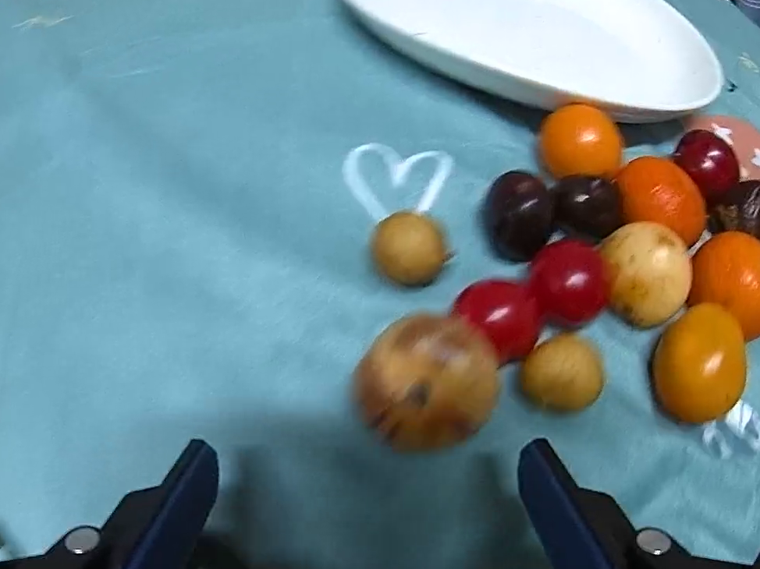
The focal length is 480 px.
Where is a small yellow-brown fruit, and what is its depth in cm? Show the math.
Location: (407, 243)
Edges: (374, 229), (443, 267)
Apparent size = sqrt((443 - 374)^2 + (267 - 229)^2) = 79 px
Real size ≈ 2.6 cm
Depth = focal length * real size / apparent size = 480 * 2.6 / 79 = 15.8 cm
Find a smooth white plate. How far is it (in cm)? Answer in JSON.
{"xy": [529, 22], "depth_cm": 26.0}
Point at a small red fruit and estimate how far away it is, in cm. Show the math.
Location: (503, 310)
Edges: (473, 284), (534, 346)
Apparent size = sqrt((534 - 473)^2 + (346 - 284)^2) = 87 px
Real size ≈ 2.8 cm
Depth = focal length * real size / apparent size = 480 * 2.8 / 87 = 15.4 cm
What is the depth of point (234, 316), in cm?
16.0
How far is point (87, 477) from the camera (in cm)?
13.1
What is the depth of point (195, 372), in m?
0.151
